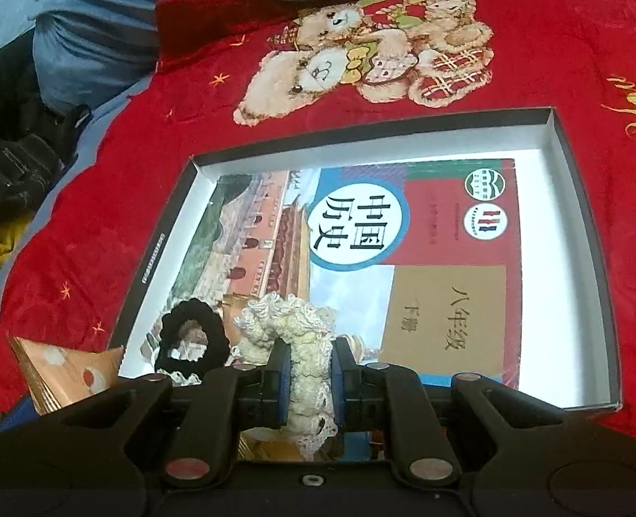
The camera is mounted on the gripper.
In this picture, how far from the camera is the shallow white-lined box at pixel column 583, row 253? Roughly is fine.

22 centimeters, roughly.

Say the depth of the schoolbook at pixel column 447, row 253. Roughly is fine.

Looks like 26 centimeters.

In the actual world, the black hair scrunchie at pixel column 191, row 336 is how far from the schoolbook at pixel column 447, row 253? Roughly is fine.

That's roughly 18 centimeters.

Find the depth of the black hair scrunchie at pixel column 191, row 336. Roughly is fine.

Close to 28 centimeters.

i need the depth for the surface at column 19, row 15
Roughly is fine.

I'd estimate 65 centimeters.

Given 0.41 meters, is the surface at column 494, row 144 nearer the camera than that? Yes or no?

yes

